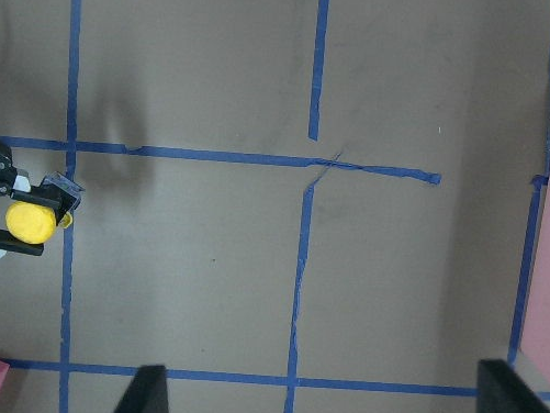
Does point (x=6, y=155) appear closer to the camera than point (x=31, y=143) in this picture? (Y/N)
Answer: Y
What's the depth to point (x=529, y=366)? Reply in plain English.
Answer: The depth of point (x=529, y=366) is 56.1 cm.
Is point (x=312, y=65) less than 100 cm away from where the picture was taken? (Y/N)
Answer: Y
